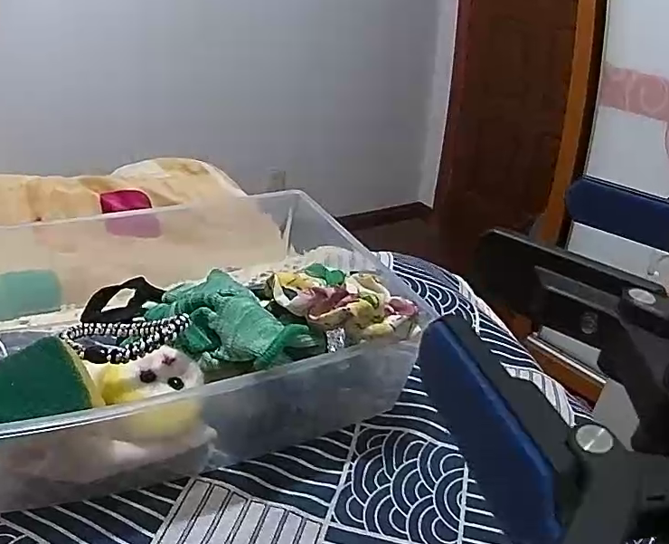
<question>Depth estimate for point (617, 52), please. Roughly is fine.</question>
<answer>Approximately 120 cm.</answer>
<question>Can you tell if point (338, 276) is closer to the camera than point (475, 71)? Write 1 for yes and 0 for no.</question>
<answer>1</answer>
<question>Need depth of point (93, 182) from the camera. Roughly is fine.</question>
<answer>Approximately 81 cm.</answer>
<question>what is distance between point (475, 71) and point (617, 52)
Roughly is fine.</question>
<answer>Approximately 108 cm.</answer>
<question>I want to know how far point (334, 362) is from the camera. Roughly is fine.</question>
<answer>Approximately 26 cm.</answer>
